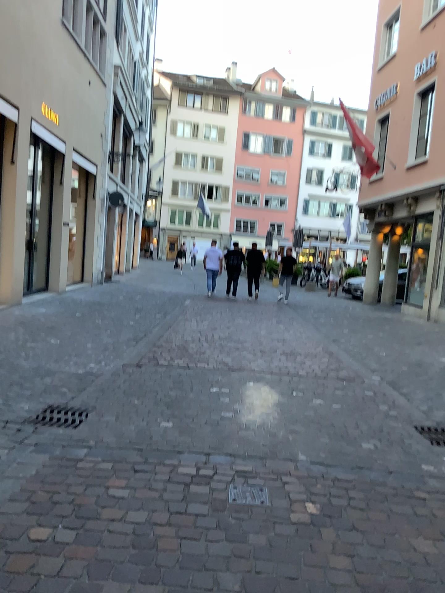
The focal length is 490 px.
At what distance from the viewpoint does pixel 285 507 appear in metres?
2.54

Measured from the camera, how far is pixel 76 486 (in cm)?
263

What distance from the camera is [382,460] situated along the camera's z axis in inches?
130

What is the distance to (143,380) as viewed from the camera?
483 cm

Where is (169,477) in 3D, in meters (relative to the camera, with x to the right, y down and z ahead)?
(-0.30, 1.07, 2.80)

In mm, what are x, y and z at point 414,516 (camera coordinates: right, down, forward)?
(1005, 1179, 2557)

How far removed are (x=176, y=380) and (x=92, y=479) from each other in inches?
84.6

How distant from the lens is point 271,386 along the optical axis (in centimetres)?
480

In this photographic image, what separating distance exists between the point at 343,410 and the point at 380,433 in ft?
1.64

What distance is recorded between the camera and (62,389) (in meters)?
4.46

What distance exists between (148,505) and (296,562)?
80 centimetres

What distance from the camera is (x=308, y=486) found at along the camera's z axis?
9.20 ft

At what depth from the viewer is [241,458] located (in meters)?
3.13

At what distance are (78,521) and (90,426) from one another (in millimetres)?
1360

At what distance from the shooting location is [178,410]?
159 inches

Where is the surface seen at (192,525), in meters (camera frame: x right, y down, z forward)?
(-0.14, 1.10, 2.29)
